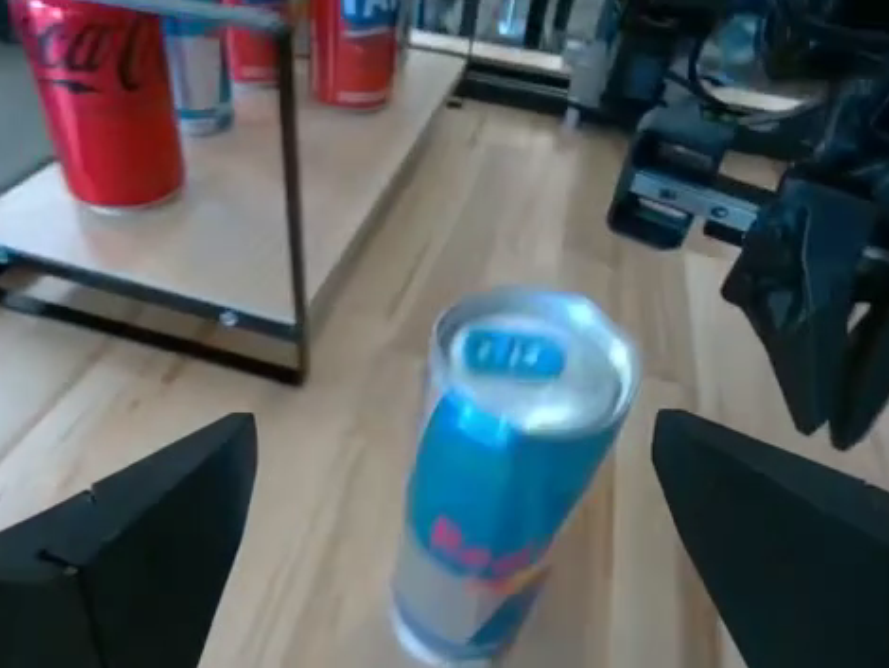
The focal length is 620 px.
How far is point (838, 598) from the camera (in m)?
0.068
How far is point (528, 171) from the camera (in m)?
0.520
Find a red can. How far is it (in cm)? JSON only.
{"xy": [91, 44], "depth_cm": 27.7}
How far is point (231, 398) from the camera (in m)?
0.308
